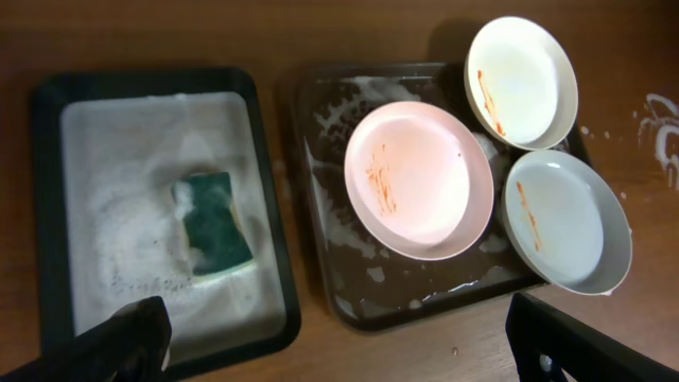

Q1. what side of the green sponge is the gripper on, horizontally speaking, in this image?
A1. Right

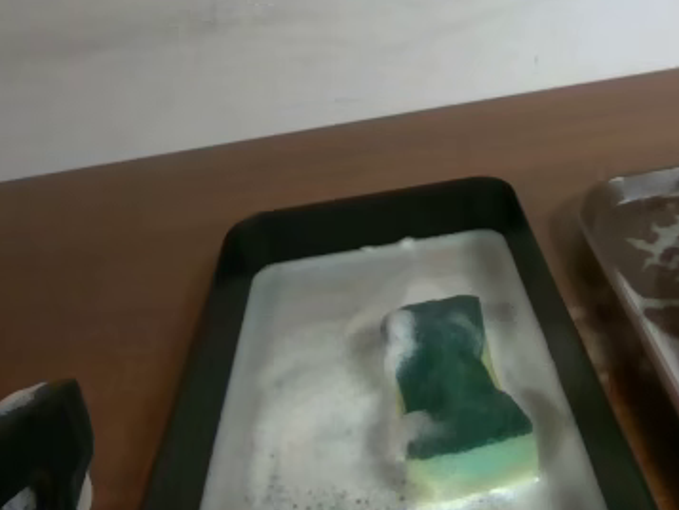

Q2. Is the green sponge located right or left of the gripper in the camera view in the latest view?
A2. Right

